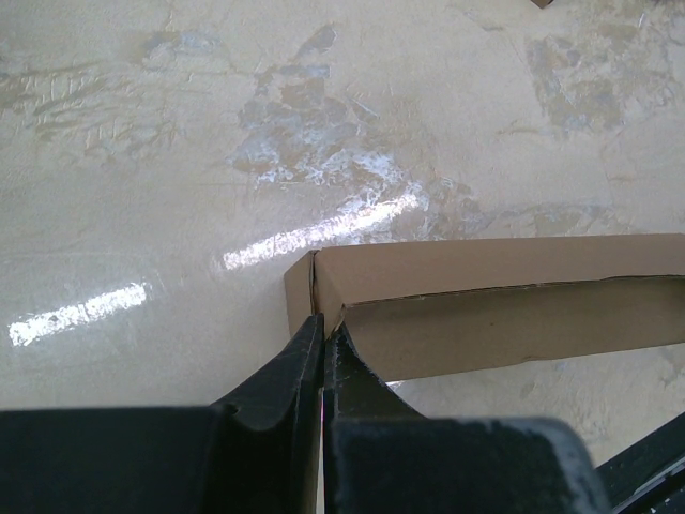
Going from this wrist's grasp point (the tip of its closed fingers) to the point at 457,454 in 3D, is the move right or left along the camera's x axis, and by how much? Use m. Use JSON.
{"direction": "right", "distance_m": 0.016}

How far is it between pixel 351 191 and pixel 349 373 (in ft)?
0.59

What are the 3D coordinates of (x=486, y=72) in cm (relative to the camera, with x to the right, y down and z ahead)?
(9.8, -13.5, 29.8)

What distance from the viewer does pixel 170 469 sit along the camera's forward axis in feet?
0.10

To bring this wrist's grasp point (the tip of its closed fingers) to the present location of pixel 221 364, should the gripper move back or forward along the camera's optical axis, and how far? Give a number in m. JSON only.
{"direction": "forward", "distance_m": 0.081}

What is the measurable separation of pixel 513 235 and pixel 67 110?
0.28 meters

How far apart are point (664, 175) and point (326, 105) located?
27.2 cm

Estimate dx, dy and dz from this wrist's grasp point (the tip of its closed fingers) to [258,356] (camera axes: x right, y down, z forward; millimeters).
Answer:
(-43, 29, 86)

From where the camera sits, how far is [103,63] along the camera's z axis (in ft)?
0.77

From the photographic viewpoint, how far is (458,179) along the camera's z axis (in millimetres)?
280

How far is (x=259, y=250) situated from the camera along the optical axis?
0.796ft

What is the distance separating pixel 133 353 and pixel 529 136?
11.50 inches

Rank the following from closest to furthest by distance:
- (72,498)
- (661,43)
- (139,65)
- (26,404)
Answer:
(72,498) → (26,404) → (139,65) → (661,43)

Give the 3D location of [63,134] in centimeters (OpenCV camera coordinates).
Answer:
(-15.6, -6.9, 22.5)

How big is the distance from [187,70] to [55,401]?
0.640 ft

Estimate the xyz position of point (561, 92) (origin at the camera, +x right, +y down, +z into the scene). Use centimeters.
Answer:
(16.0, -12.6, 31.2)

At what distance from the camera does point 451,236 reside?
272 mm

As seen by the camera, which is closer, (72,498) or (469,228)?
(72,498)

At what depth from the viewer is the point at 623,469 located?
284mm

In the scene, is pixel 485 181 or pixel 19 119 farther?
pixel 485 181

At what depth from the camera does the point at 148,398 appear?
0.717ft

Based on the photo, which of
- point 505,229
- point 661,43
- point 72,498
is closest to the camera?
point 72,498

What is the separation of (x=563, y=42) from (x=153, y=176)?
31.3cm

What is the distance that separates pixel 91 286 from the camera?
0.718 feet

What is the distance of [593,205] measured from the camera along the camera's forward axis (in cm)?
30.5

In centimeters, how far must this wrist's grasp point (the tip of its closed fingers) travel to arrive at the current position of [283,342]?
9.8

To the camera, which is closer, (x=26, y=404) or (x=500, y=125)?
(x=26, y=404)
